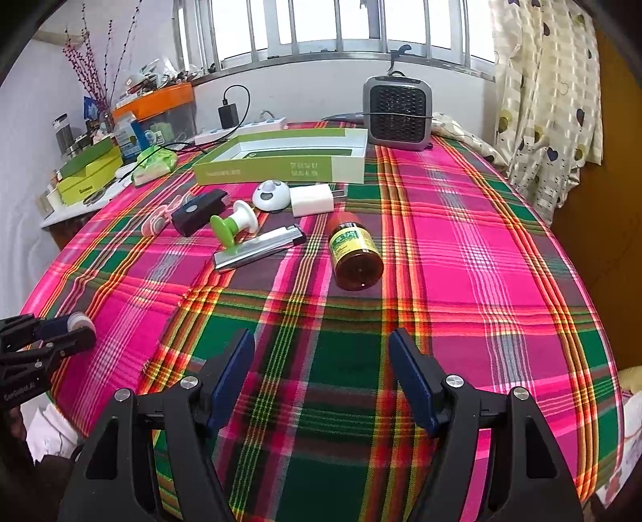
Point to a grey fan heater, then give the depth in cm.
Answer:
(397, 115), 32.8 cm

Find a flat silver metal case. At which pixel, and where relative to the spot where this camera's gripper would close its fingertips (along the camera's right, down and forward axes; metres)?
[257, 251], offset (-0.050, -0.050, 0.060)

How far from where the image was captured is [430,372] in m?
0.077

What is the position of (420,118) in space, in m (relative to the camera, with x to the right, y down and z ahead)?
(0.163, -0.242, 0.320)

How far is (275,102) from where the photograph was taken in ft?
2.161

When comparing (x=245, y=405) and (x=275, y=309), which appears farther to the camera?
(x=275, y=309)

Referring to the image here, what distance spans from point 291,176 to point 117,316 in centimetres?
24.5

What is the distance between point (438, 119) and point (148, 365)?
0.656 meters

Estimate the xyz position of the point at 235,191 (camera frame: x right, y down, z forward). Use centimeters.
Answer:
(-10.7, -9.8, 29.1)

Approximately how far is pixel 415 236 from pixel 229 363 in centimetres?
17.7

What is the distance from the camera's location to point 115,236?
257 millimetres

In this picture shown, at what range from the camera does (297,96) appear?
0.641 meters

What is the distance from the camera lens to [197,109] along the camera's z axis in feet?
2.215

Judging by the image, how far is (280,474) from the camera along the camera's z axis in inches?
3.33

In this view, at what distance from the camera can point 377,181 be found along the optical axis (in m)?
0.280

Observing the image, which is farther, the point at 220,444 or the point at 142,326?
the point at 142,326

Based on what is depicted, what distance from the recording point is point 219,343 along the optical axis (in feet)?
0.460

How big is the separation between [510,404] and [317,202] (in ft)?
0.688

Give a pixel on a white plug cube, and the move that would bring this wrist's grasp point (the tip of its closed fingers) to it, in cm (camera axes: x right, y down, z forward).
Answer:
(311, 201), offset (-0.9, -9.9, 9.2)

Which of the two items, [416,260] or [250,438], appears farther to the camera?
[416,260]
